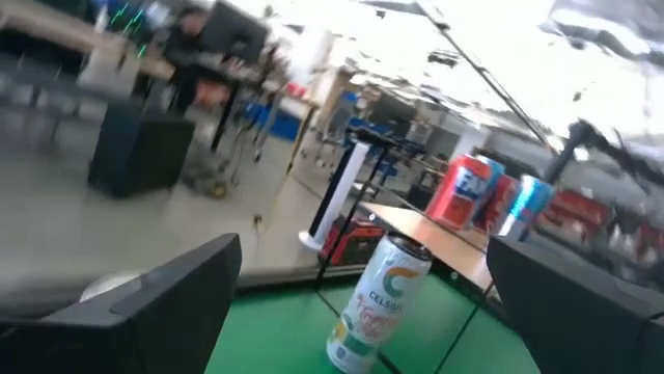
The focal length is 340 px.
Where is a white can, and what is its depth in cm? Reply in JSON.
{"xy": [399, 263], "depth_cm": 32.4}
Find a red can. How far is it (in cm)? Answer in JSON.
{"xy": [462, 188], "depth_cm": 52.8}
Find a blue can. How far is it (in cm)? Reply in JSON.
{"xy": [535, 191], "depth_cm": 54.0}
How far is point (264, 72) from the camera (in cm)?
314.6
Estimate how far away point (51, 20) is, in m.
1.969
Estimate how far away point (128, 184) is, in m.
2.001
